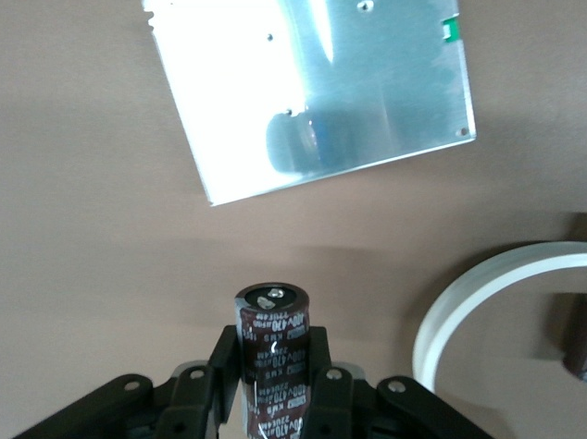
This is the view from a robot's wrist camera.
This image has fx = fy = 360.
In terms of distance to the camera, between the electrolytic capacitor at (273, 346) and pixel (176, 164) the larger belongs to pixel (176, 164).
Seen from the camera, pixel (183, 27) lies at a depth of 15.9 cm.
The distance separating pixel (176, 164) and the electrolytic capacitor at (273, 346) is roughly 13.2 cm.
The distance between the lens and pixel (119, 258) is 23.9 cm.
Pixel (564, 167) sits 19.7 cm from the camera.
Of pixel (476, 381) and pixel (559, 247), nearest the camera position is pixel (559, 247).
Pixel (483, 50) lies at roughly 18.5 cm from the camera.
